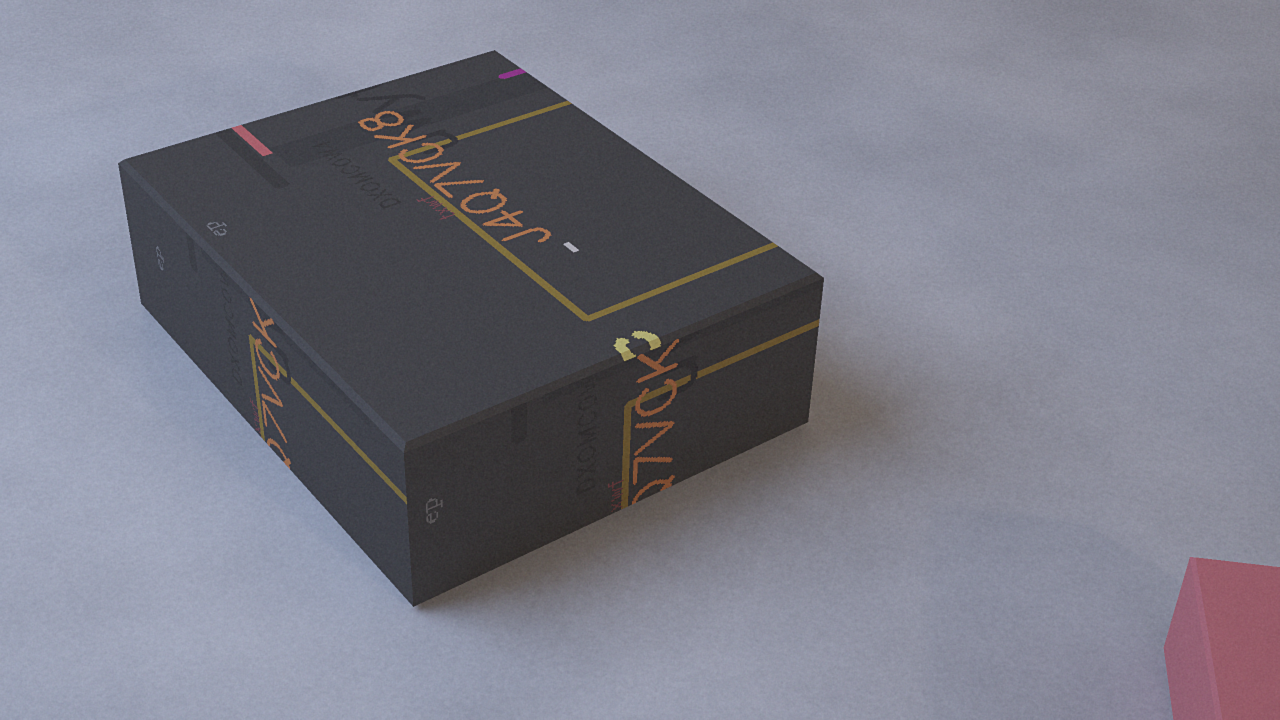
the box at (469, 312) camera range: 23.6 cm
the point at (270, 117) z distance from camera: 27.7 cm
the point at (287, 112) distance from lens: 27.9 cm
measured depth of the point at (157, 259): 26.7 cm
